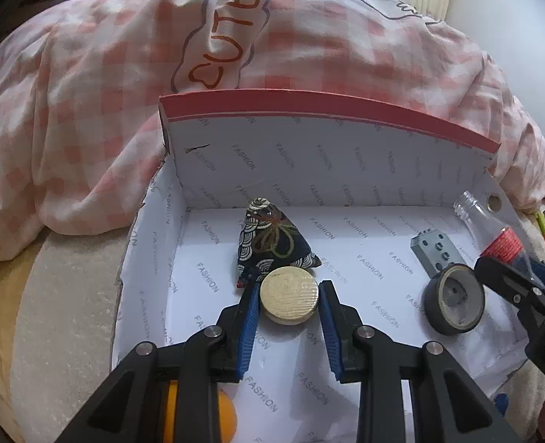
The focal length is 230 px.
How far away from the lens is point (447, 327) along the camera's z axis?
0.102 m

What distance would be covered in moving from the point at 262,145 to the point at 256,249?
0.207 ft

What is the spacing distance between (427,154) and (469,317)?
0.125 m

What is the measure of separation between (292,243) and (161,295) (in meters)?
0.080

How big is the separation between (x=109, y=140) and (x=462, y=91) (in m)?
0.285

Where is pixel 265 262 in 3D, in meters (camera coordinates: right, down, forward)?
(-0.004, 0.022, 0.122)

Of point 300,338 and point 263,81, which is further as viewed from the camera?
point 263,81

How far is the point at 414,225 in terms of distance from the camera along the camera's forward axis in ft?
0.572

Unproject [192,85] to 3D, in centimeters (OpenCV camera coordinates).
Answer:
(-6.3, -10.4, 15.0)

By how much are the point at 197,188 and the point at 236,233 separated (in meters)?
0.042

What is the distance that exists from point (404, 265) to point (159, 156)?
18.4 cm

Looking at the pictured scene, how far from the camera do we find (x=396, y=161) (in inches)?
5.98

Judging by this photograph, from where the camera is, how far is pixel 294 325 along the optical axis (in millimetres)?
120

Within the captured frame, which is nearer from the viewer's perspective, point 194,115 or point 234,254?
point 194,115

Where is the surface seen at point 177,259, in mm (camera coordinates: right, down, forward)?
(-63, 25, 144)

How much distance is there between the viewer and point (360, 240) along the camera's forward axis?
0.528ft

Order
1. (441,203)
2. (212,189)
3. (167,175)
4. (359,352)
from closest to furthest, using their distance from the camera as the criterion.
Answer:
(359,352) → (167,175) → (212,189) → (441,203)

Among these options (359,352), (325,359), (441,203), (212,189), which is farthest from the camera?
(441,203)

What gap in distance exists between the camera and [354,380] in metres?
0.063

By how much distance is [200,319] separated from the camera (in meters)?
0.120

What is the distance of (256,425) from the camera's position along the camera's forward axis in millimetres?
83

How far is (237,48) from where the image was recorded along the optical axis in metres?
0.136
